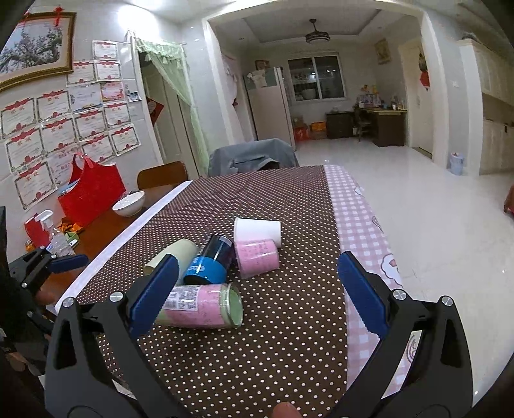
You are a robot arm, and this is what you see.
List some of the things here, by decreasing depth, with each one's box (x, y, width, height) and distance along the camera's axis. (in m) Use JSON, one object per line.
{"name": "wooden chair", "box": [354, 105, 17, 36], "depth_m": 3.520}
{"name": "refrigerator", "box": [243, 67, 53, 83], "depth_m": 3.409}
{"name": "framed picture", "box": [255, 60, 15, 10], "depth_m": 3.320}
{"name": "ceiling fan", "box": [305, 19, 26, 25], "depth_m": 2.527}
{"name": "wooden chair", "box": [137, 161, 51, 29], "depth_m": 1.118}
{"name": "white bowl", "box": [112, 191, 33, 26], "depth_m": 0.676}
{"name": "white cup", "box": [234, 218, 47, 30], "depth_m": 0.359}
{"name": "pink cup", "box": [235, 239, 44, 39], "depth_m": 0.306}
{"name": "blue black can", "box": [184, 234, 51, 51], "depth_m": 0.293}

